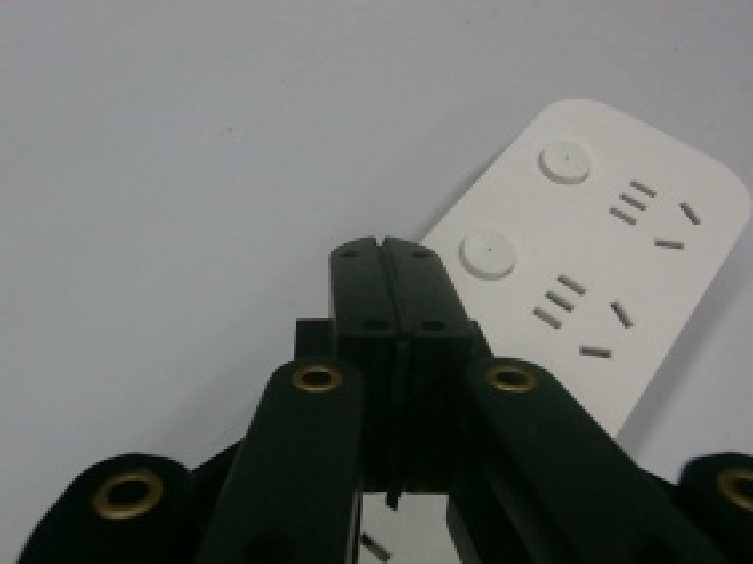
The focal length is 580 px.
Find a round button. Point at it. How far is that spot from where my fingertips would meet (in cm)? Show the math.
Where the fingertips would meet: pixel (364, 290), depth ~ 10.8 cm
Round button: pixel (487, 247), depth ~ 15.7 cm
Ahead = object depth - fingertip depth = 15.7 - 10.8 = 4.9 cm
Right of the fingertips ~ 3.5 cm
Down from the fingertips ~ -1.4 cm
Total distance = sqrt(ahead**2 + right**2 + down**2) = sqrt(4.9**2 + 3.5**2 + (-1.4)**2) = 6.2 cm
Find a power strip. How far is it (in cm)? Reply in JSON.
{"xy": [586, 241], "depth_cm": 16.0}
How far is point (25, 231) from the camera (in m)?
0.20
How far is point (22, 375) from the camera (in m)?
0.17
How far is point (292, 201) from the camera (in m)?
0.20
